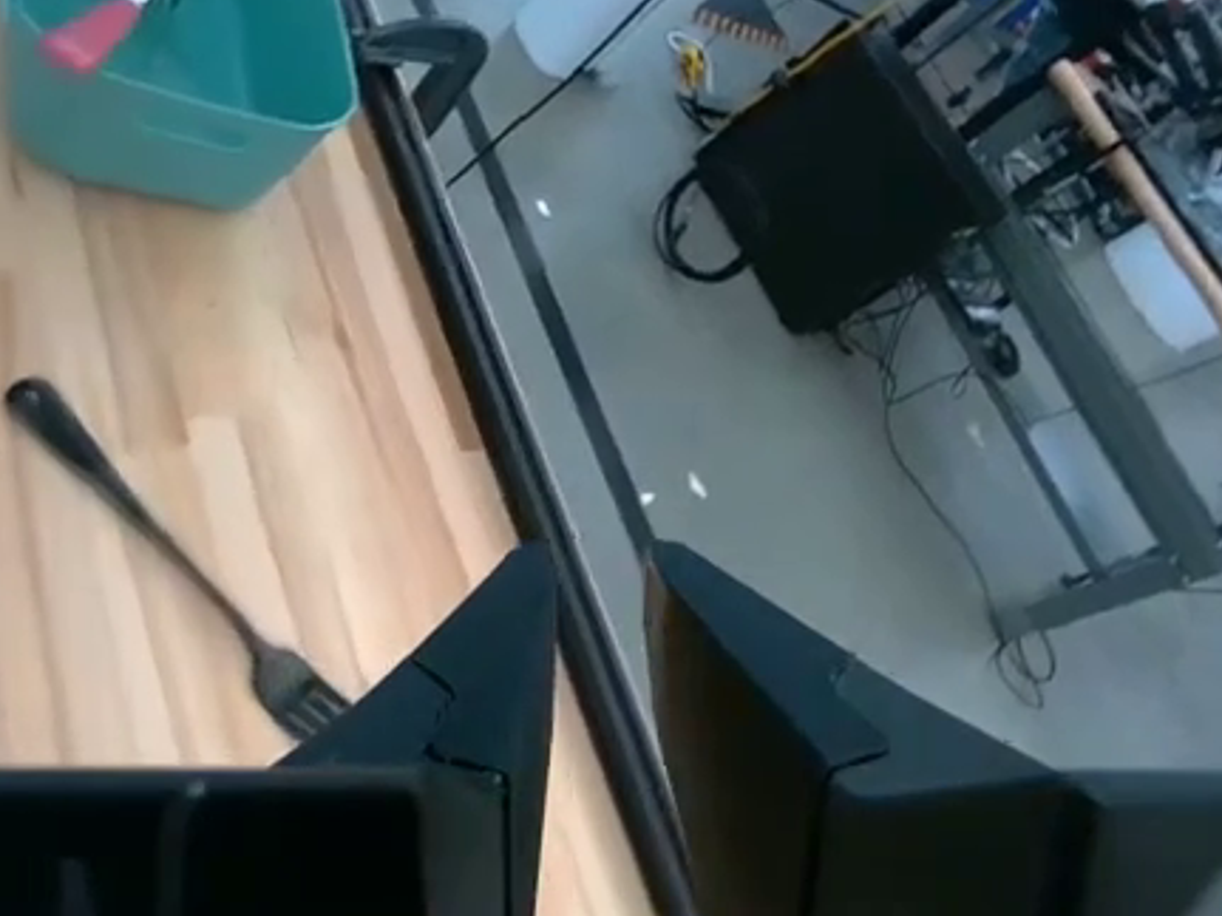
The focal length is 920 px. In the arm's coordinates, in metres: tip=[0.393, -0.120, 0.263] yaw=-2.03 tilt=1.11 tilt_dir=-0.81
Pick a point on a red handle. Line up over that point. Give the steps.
Red handle: at (106, 32)
Spot straight below the gripper: (67, 900)
Offset right in the image ≈ -0.088 m (measured parallel to the ground, though from here the point appears right of the landing spot)
Offset up in the image ≈ 0.292 m
Image right, in the arm's axes = (cos(yaw), sin(yaw)) = (cos(-2.03), sin(-2.03)) = (-0.443, -0.896)
Image up, in the arm's axes = (-sin(yaw), cos(yaw)) = (0.896, -0.443)
Move = offset right × image right + offset up × image up = -0.088 × (-0.443, -0.896) + 0.292 × (0.896, -0.443) = (0.301, -0.051) m
Target = tip + move = (0.393, -0.120) + (0.301, -0.051) = (0.694, -0.171) m
Distance to move = √(0.301² + (-0.051)²) = 0.305 m
Lined up to begin with (within 0.02 m)? 0.305 ≥ 0.02, so no
